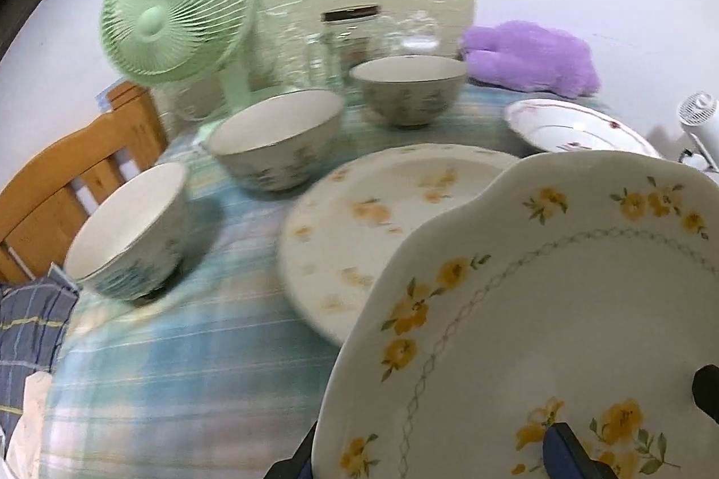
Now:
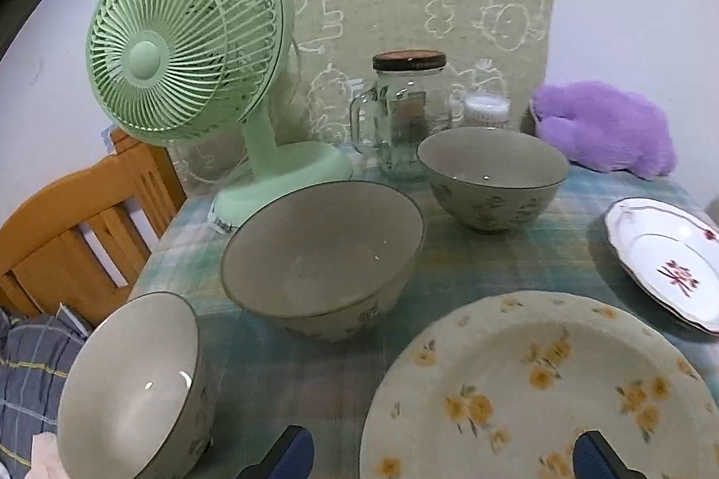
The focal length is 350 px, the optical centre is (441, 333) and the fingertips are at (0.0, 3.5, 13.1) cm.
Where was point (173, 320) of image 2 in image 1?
[167, 179]
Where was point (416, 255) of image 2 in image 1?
[334, 118]
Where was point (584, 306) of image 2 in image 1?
[469, 150]
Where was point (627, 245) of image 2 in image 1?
[528, 130]
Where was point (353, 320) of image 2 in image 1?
[291, 155]
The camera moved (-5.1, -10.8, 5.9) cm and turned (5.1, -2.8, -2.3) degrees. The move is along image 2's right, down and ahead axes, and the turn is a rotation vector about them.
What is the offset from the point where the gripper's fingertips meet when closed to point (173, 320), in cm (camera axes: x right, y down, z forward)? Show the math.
Match in image 1: (167, 179)
Lens distortion: too large to triangulate
Estimated depth ≈ 15.8 cm
Right of the camera ≈ -15.5 cm
Down from the camera ≈ -0.7 cm
Offset = (right, down, depth) − fingertips = (-15.5, -0.7, 15.8) − (0.0, 3.5, 13.1) = (-15.5, -4.2, 2.7) cm
If I closed now, would that point be between the fingertips? no
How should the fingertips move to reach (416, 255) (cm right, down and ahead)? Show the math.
Match in image 1: (334, 118)
Lens distortion: too large to triangulate
Estimated depth ≈ 18.1 cm
Right of the camera = (x − centre x) × depth / focal length = (416 − 441) × 18.1 / 350 = -1.3 cm
Down from the camera = (y − centre y) × depth / focal length = (255 − 333) × 18.1 / 350 = -4.0 cm
Offset = (right, down, depth) − fingertips = (-1.3, -4.0, 18.1) − (0.0, 3.5, 13.1) = (-1.3, -7.5, 5.0) cm
If I closed now, would that point be between the fingertips? no
